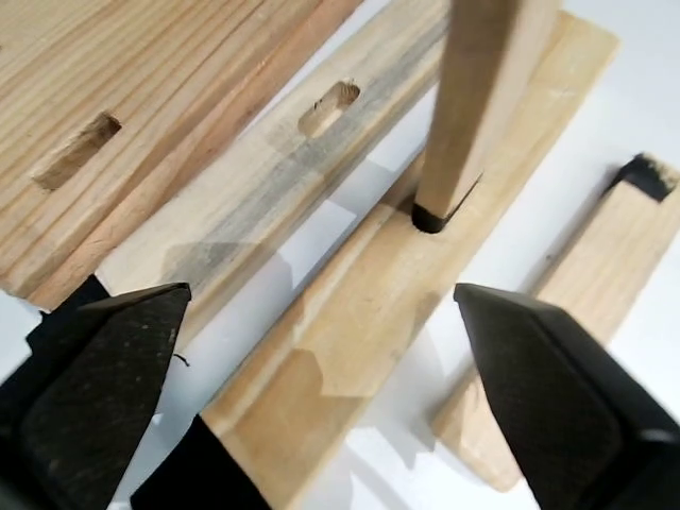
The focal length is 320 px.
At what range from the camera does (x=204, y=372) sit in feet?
0.410

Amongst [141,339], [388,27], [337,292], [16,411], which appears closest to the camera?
[16,411]

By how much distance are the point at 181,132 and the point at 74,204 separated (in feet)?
0.162

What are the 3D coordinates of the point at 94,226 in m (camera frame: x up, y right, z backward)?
(0.018, -0.092, -0.124)

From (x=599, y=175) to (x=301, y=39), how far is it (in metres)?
0.154

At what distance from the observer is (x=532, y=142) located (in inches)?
5.06

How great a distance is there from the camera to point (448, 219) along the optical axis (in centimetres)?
11.7

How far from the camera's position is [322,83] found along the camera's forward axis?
0.493 ft

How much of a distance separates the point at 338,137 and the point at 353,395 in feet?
0.341

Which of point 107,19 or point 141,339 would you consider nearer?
point 141,339

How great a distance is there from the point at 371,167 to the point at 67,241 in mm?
126

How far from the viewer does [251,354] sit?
0.356ft

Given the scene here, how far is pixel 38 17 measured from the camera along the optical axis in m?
0.165

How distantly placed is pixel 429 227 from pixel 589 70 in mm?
108

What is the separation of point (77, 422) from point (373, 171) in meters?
0.134

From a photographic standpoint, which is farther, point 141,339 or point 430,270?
point 430,270

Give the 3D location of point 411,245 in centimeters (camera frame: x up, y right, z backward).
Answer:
(1.0, 2.7, -11.5)

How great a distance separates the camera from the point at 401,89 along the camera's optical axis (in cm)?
14.5

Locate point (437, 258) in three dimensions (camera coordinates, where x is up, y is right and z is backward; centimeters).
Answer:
(0.5, 3.6, -11.4)

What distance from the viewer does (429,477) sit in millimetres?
110

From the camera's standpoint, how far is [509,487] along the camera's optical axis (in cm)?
10.0

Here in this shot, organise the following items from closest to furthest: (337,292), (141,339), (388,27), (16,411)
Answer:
(16,411) < (141,339) < (337,292) < (388,27)

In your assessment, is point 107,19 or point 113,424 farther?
point 107,19
